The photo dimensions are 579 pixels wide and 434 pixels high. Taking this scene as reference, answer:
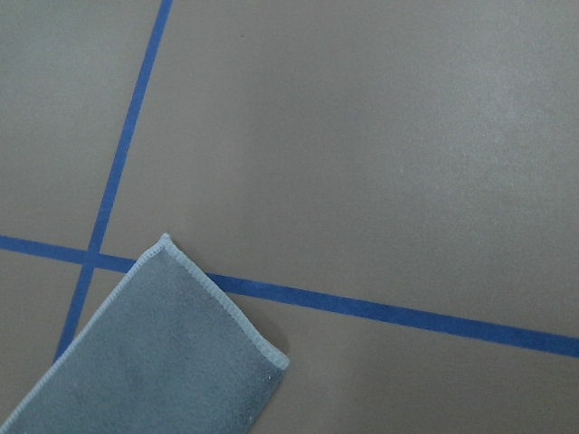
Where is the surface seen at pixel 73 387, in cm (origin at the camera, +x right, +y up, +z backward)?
(-13.9, -11.1, -26.8)

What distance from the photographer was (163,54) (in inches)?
13.14

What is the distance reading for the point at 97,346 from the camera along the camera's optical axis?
27.1cm

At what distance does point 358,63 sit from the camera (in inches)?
11.58

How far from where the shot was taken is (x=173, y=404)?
24.8 centimetres

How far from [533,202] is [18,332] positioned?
348 millimetres

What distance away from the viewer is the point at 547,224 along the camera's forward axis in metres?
0.239

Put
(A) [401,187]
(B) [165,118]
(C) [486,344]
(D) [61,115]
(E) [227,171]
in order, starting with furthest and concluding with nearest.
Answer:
1. (D) [61,115]
2. (B) [165,118]
3. (E) [227,171]
4. (A) [401,187]
5. (C) [486,344]

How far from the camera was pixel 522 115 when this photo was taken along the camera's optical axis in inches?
10.22

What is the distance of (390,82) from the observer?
0.935 ft

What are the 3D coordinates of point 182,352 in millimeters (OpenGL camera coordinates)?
(-66, -85, -258)

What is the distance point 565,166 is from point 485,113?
0.056 meters

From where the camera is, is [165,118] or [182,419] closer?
[182,419]

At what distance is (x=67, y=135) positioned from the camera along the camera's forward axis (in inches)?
13.04

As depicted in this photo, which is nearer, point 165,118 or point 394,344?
point 394,344

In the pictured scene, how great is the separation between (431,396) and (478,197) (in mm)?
118

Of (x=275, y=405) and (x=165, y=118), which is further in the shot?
(x=165, y=118)

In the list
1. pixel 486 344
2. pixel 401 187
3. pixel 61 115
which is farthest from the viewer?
pixel 61 115

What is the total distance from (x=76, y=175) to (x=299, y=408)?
0.234 metres

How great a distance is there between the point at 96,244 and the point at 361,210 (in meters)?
0.188

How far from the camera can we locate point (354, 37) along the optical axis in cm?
30.1

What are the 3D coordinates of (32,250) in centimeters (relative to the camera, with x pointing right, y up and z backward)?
(-19.1, -2.6, -30.8)

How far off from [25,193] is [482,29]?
0.356m
